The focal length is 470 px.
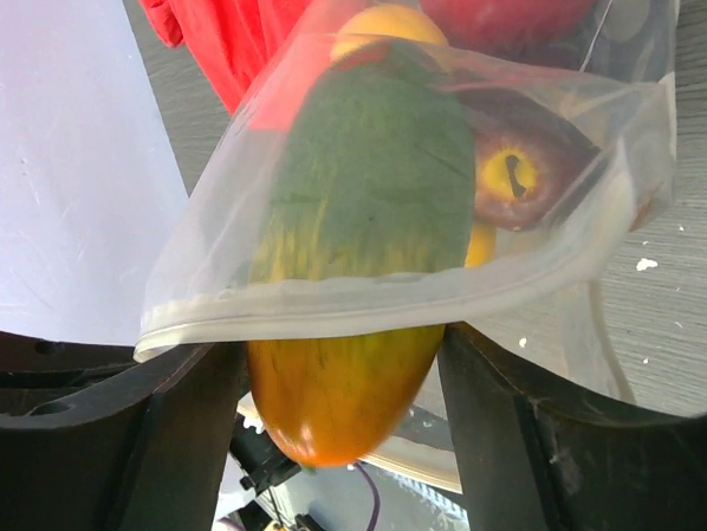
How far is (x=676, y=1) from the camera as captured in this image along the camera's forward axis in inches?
7.90

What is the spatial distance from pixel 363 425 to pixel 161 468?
2.07 inches

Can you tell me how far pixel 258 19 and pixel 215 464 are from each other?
14.00 inches

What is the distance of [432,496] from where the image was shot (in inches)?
20.19

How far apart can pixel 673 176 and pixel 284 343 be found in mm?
214

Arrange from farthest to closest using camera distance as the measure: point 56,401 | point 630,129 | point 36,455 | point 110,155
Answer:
point 110,155 > point 630,129 > point 56,401 > point 36,455

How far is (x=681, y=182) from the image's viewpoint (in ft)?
0.745

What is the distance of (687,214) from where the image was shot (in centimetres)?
23.0

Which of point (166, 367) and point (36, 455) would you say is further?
point (166, 367)

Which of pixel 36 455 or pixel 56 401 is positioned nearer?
pixel 36 455

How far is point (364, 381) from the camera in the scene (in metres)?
0.118

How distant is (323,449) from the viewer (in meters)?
0.122

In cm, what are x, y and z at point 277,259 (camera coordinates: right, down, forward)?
(-2.0, -0.2, 12.2)

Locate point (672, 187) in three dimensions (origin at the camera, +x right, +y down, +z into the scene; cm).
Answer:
(15.8, -3.9, 23.0)

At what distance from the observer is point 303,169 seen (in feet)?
0.428

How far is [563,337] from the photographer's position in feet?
1.016

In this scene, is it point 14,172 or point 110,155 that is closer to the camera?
point 14,172

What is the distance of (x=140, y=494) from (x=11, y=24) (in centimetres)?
67.0

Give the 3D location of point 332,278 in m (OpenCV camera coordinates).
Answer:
(-0.005, 0.003, 0.117)

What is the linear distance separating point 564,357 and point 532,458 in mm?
268

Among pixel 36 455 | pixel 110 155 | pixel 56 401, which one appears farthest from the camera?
pixel 110 155

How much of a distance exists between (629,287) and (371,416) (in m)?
0.212

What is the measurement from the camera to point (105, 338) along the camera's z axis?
0.677 metres
